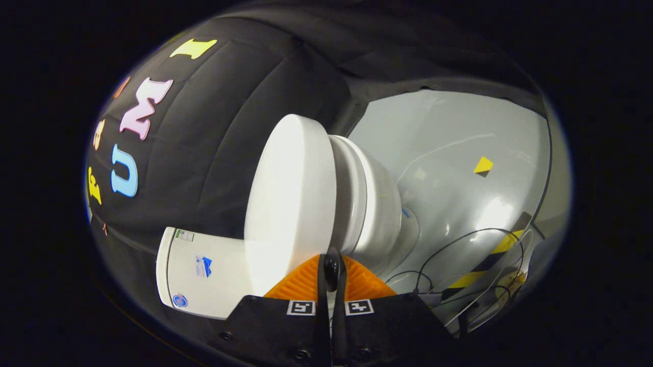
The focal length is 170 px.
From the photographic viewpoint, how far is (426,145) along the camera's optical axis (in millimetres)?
494

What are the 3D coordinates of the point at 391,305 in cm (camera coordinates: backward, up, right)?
(-6.0, -6.5, 3.0)

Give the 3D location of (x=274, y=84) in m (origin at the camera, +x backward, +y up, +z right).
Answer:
(-0.606, 0.574, -0.265)

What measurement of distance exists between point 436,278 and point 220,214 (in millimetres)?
998

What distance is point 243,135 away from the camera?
2.157 feet

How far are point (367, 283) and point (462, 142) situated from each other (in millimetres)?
544

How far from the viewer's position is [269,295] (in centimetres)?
7.5

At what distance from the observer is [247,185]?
0.780 m

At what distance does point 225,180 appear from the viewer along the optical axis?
70.5cm

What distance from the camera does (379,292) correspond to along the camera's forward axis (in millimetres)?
79

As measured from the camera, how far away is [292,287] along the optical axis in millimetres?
86

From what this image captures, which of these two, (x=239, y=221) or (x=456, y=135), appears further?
(x=239, y=221)

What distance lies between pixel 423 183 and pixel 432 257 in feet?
0.864

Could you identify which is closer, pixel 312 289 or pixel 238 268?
pixel 312 289

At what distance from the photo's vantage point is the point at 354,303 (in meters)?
0.065

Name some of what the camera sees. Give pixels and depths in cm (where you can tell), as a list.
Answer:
- cistern [204, 272]: 28.8 cm
- pale floor [459, 152]: 39.1 cm
- toilet lid [291, 204]
- small yellow marker [483, 165]

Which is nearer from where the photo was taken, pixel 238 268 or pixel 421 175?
pixel 238 268

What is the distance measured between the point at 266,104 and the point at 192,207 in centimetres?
69.8
